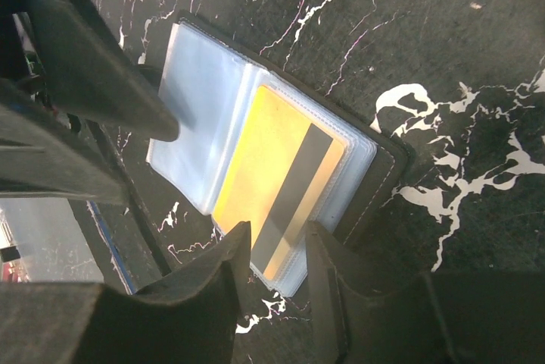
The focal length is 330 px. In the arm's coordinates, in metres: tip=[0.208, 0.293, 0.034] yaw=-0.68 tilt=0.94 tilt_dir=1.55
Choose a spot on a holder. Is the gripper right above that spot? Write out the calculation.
Holder: pixel (196, 99)
Going straight down, the gripper lands at: (292, 222)
Offset right in the image ≈ -0.069 m
Offset up in the image ≈ 0.060 m
Image right, in the arm's axes = (cos(yaw), sin(yaw)) = (cos(-0.68), sin(-0.68)) = (0.778, -0.629)
Image up, in the arm's axes = (-sin(yaw), cos(yaw)) = (0.629, 0.778)
Move = offset right · image right + offset up · image up = -0.069 · (0.778, -0.629) + 0.060 · (0.629, 0.778) = (-0.016, 0.090) m
Goal = tip + move = (0.208, 0.293) + (-0.016, 0.090) = (0.192, 0.383) m
Distance to move = √((-0.016)² + 0.090²) = 0.091 m
Lined up (within 0.02 m)? 0.091 ≥ 0.02, so no
